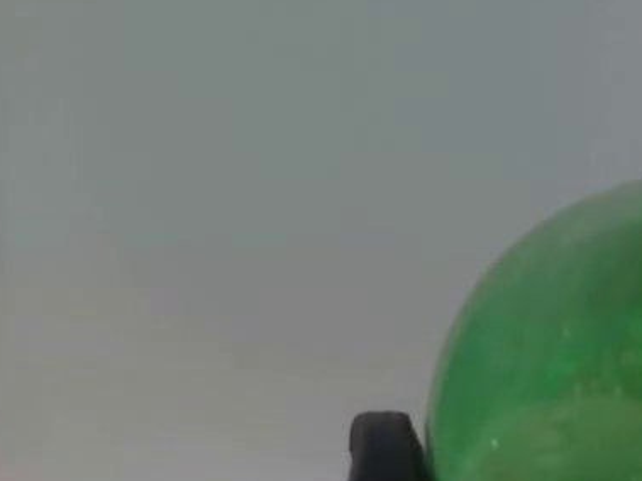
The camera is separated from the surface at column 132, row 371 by 0.448 m.
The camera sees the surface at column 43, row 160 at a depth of 0.377 m.
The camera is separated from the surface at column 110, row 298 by 0.422 m.
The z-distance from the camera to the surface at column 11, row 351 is 0.428 m.
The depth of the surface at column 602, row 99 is 0.411 m.
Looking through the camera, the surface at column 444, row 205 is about 0.427 m away.
